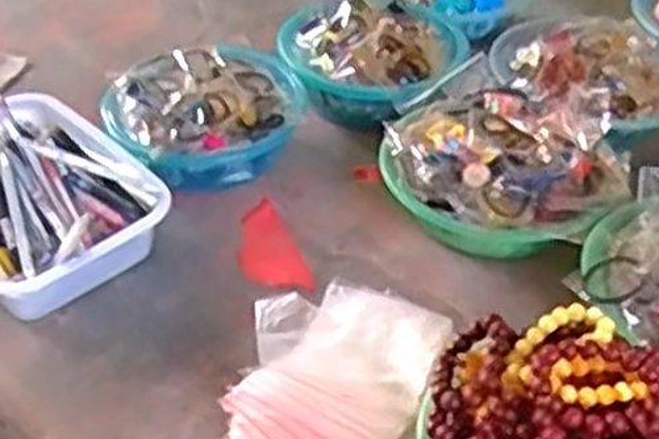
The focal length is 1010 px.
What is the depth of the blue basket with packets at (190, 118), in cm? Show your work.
Endpoints: (99, 108), (307, 108)
Actual span: about 23.6 cm
Span in pixels = 307 - 99 = 208 px
Depth = focal length * actual span / span in pixels = 1010 * 23.6 / 208 = 114.6 cm
